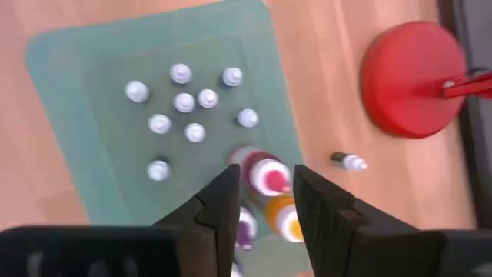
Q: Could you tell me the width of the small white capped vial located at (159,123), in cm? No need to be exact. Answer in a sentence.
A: I'd put it at 2 cm.
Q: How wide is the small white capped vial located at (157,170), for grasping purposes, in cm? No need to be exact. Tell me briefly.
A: Just about 2 cm.
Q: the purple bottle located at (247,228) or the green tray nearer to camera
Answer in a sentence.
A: That would be the purple bottle.
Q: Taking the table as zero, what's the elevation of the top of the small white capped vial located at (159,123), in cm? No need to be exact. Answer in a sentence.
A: It reaches 4 cm.
